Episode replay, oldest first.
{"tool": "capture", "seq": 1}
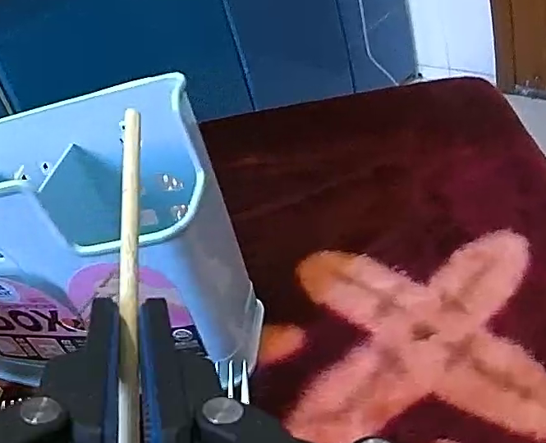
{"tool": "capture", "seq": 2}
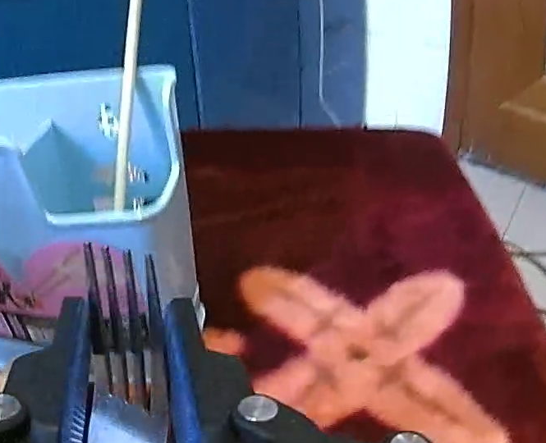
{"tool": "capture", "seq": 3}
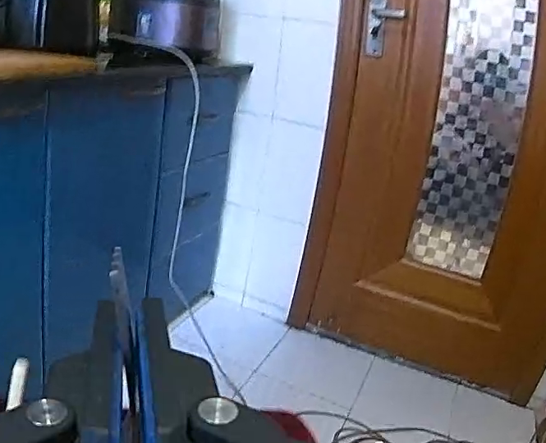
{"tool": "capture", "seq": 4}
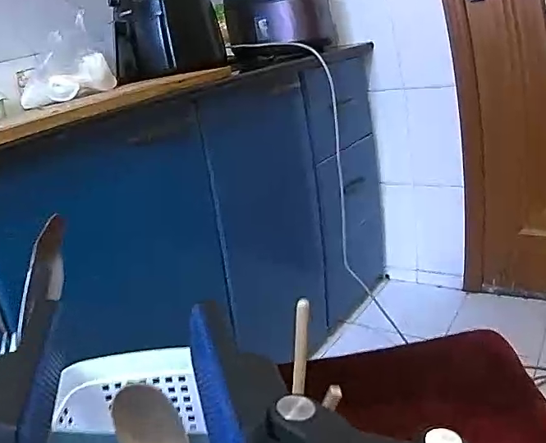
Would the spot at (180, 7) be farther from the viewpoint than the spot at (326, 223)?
No
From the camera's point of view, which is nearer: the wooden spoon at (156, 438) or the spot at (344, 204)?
wooden spoon at (156, 438)
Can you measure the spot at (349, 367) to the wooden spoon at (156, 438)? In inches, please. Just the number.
11.3
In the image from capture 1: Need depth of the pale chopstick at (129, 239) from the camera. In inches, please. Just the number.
5.1
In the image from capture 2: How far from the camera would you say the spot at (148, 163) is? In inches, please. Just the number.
9.1
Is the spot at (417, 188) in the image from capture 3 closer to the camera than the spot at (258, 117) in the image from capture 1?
No
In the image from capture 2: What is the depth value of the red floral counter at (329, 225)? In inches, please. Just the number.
13.7
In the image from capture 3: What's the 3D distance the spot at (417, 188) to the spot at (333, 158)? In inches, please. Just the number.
10.2
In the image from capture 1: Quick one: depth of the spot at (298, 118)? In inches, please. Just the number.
17.3
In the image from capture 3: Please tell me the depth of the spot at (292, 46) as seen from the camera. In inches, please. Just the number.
55.0
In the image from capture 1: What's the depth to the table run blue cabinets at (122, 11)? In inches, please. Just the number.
29.4
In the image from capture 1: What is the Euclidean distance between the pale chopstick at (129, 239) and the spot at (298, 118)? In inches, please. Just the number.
12.9
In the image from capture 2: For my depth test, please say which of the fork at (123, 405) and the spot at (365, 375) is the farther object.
spot at (365, 375)
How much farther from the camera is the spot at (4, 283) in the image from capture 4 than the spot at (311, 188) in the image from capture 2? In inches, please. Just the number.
9.5
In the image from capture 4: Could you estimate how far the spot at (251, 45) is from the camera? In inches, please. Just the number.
52.8
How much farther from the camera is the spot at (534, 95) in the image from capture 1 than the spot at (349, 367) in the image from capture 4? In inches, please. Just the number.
36.3
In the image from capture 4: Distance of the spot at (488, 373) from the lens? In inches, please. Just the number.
15.9
